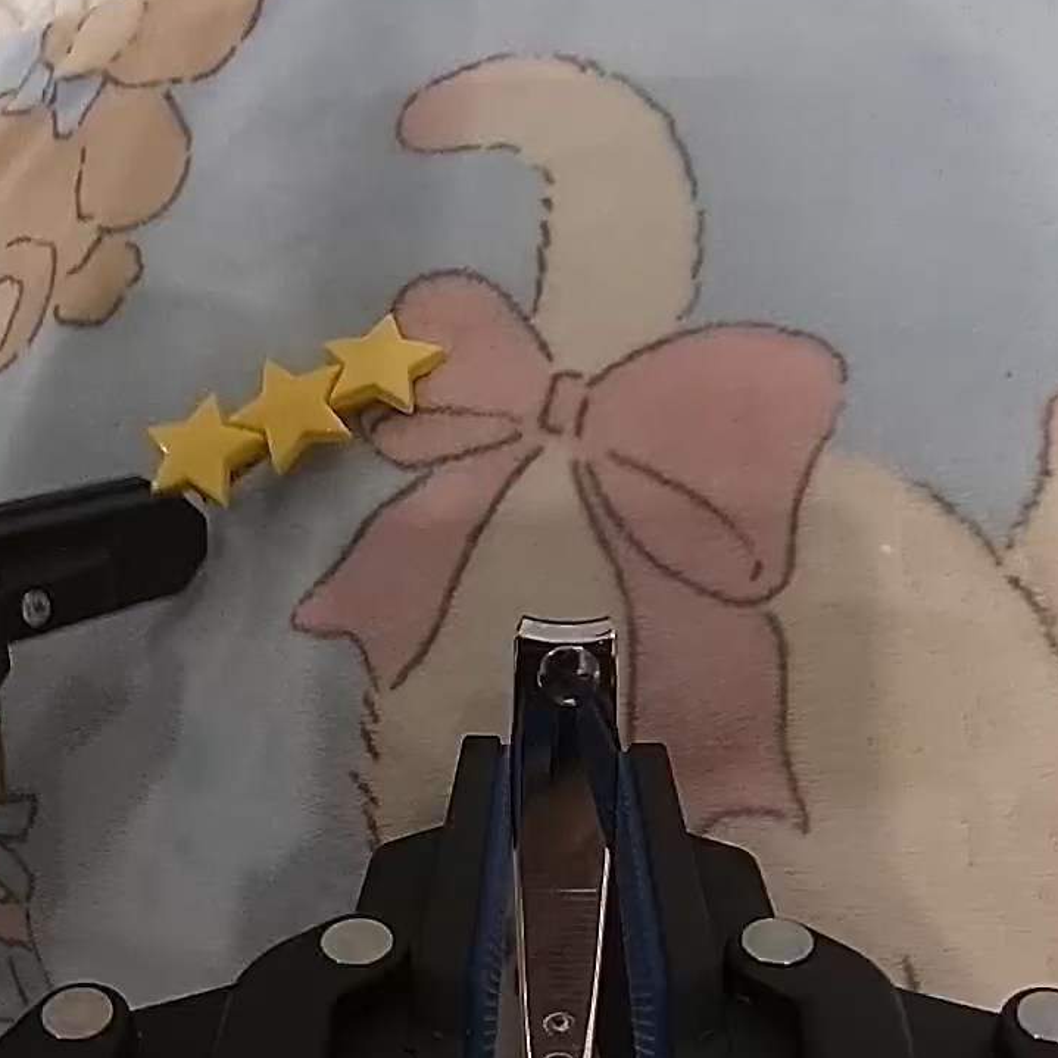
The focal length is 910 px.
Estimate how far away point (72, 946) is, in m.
0.137
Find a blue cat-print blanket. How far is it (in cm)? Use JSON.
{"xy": [970, 324], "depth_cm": 12.8}
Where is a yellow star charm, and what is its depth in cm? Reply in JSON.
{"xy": [381, 364], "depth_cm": 14.8}
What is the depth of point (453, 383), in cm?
14.7
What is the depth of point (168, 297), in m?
0.164
